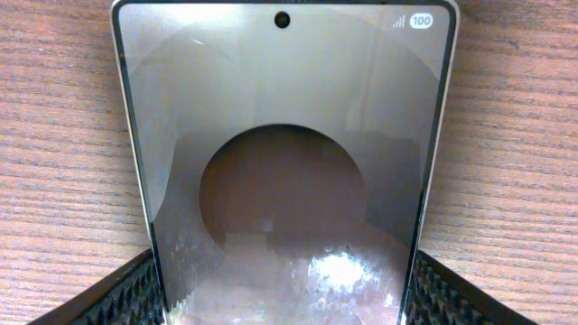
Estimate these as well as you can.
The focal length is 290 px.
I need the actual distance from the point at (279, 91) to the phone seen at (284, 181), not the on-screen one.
My estimate is 2.3 centimetres.

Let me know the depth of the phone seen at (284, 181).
Its depth is about 7.6 centimetres.

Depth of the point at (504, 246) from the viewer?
The depth is 9.5 centimetres.

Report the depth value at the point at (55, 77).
Looks like 7.6 centimetres.

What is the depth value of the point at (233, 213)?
8.0 centimetres or so.

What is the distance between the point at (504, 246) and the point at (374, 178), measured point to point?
About 5.7 centimetres, straight-line.

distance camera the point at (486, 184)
8.8 centimetres.

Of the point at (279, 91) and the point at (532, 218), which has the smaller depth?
That's the point at (279, 91).

